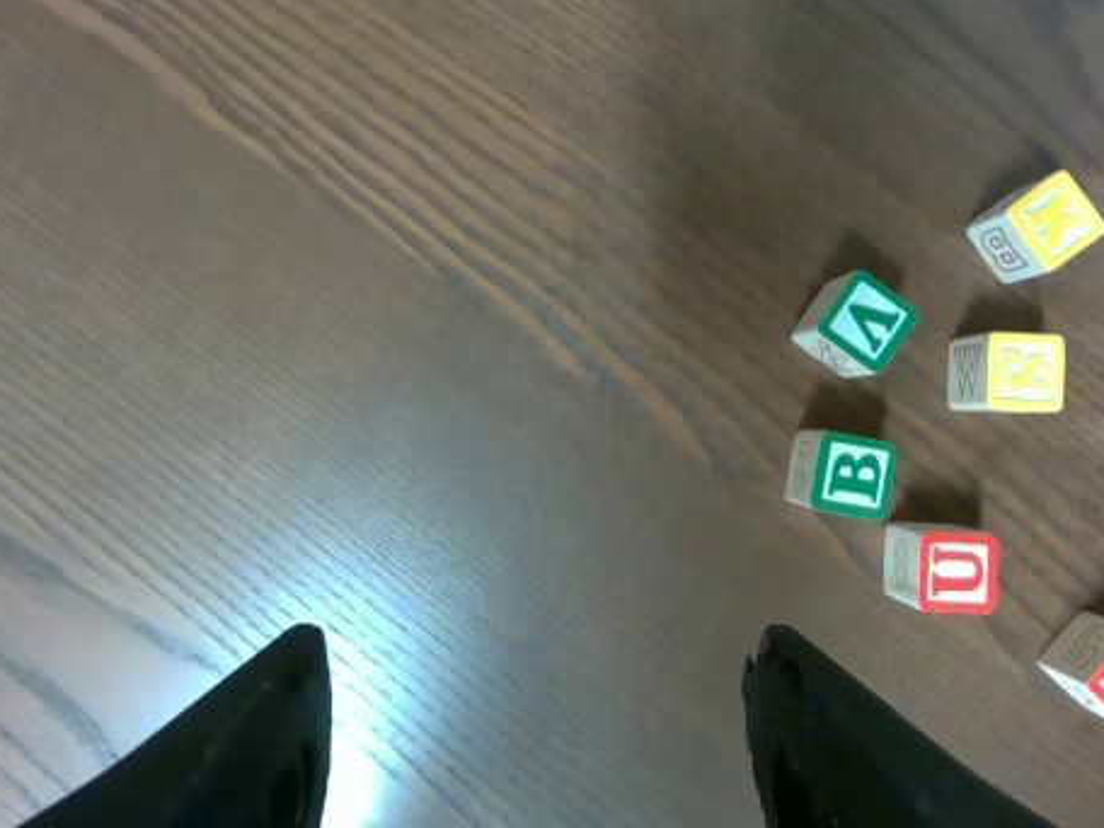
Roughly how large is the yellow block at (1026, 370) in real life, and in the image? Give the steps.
Physical span ≈ 2.9 cm
Edges: (1026, 335), (1026, 410)
Span in pixels = 410 − 335 = 75 px
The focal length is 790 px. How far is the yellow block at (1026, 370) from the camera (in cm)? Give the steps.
Distance = focal length × physical span / span in pixels = 790 × 2.9 / 75 = 30.5 cm
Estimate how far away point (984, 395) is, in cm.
30.4
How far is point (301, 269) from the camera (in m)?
0.330
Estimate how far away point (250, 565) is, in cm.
32.6
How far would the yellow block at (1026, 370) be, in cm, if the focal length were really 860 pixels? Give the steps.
Distance = focal length × physical span / span in pixels = 860 × 2.9 / 75 = 33.3 cm
